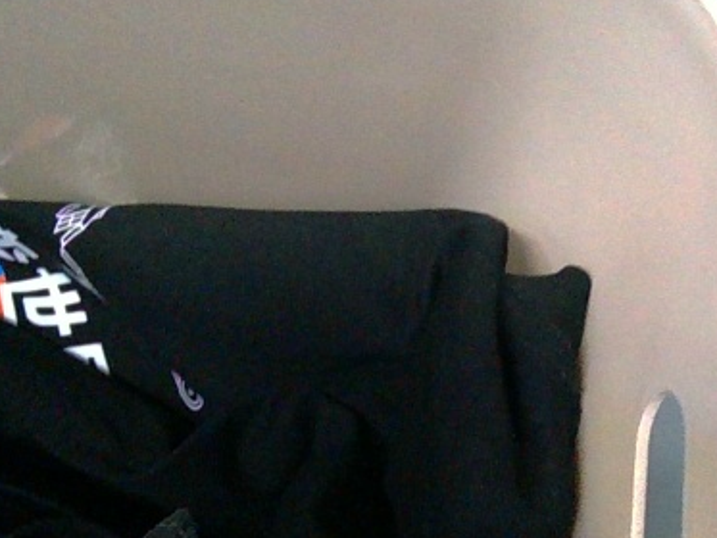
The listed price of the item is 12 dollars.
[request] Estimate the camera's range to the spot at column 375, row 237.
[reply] 25.6 cm
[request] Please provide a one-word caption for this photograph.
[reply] Laundry
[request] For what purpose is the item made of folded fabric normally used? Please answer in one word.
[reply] Wearing
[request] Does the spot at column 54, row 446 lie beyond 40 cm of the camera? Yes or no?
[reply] no
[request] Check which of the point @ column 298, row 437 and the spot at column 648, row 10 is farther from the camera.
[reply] the point @ column 298, row 437
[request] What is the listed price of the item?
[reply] The listed price of the item is 12 dollars.
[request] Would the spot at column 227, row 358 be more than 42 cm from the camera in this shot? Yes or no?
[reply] no
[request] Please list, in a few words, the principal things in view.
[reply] Dark printed fabric, pale slotted surface
